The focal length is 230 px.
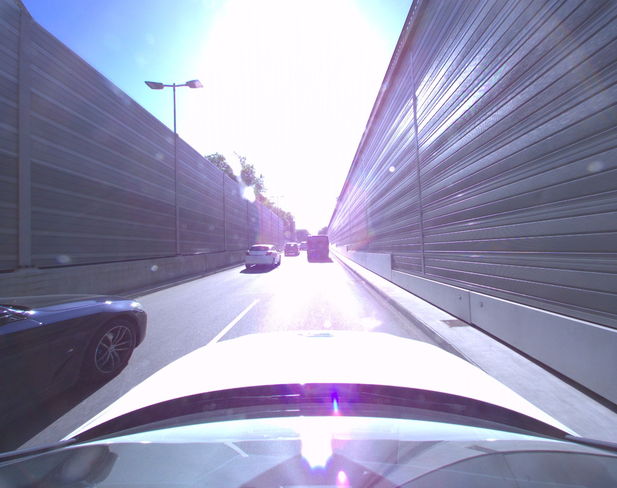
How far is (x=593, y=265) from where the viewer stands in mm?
2052

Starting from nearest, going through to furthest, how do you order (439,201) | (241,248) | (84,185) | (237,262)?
(439,201) < (84,185) < (237,262) < (241,248)

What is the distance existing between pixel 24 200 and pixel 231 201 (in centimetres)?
1149

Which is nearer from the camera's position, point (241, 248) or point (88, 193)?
point (88, 193)

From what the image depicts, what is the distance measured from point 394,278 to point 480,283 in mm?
3922

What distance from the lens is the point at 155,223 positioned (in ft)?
27.8

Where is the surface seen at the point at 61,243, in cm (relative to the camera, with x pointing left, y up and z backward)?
(582, -2, -533)

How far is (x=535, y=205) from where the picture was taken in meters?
2.56

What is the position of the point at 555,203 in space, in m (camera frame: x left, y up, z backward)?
(-2.48, 0.40, -2.36)

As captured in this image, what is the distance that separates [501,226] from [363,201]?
9.16 meters

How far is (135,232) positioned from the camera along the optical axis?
7494mm

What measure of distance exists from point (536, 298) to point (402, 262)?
4150mm

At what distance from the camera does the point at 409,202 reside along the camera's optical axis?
6.08 meters

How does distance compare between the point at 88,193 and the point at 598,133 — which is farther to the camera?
the point at 88,193

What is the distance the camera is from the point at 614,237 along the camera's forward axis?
189cm

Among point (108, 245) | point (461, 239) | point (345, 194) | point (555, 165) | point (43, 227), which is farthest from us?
point (345, 194)

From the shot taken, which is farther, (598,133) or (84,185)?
(84,185)

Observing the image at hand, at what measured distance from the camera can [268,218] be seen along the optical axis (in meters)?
27.6

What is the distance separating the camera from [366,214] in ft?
37.6

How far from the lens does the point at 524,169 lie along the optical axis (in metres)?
2.69

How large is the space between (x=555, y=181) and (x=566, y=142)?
1.20 ft

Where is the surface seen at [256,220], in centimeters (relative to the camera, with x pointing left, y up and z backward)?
(545, 210, -2216)

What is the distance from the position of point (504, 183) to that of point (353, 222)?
12.8 m
